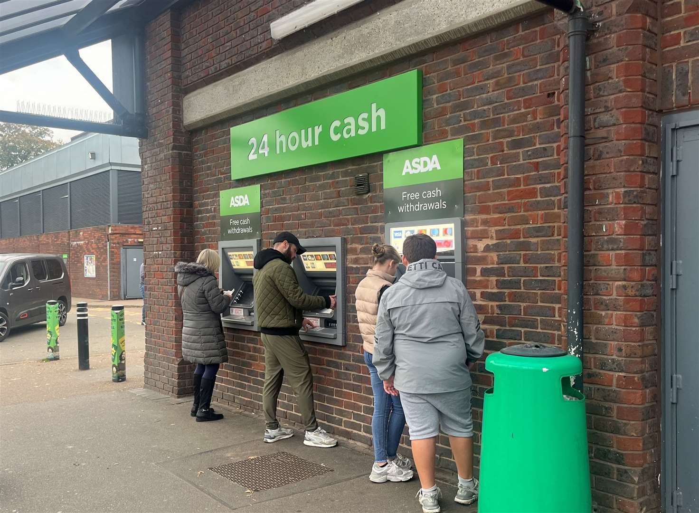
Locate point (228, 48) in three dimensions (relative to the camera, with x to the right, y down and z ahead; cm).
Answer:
(-130, -223, 666)

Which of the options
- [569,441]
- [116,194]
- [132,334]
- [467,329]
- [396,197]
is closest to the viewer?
[569,441]

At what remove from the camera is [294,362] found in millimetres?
5375

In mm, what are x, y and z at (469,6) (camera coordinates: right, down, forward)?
(812, -1684, 4191)

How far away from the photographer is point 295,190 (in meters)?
6.00

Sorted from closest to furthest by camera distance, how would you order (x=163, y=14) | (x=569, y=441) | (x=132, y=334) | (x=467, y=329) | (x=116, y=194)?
(x=569, y=441) → (x=467, y=329) → (x=163, y=14) → (x=132, y=334) → (x=116, y=194)

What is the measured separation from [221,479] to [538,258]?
278 cm

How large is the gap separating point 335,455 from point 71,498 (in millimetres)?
1978

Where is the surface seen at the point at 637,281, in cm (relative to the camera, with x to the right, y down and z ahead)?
(158, 14, 339)

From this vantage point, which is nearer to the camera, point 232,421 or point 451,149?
point 451,149

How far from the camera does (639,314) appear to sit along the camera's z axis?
11.1ft

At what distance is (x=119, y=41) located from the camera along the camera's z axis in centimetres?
783

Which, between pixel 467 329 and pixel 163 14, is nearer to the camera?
pixel 467 329

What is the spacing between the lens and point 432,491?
3908 millimetres

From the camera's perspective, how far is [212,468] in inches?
191

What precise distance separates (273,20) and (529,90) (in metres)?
3.00

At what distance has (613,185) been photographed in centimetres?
345

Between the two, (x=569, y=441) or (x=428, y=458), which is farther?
(x=428, y=458)

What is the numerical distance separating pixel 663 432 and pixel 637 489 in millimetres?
370

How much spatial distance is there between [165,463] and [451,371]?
8.51 ft

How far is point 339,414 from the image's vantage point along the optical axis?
553cm

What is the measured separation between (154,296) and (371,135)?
4.08 m

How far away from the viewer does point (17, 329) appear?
587 inches
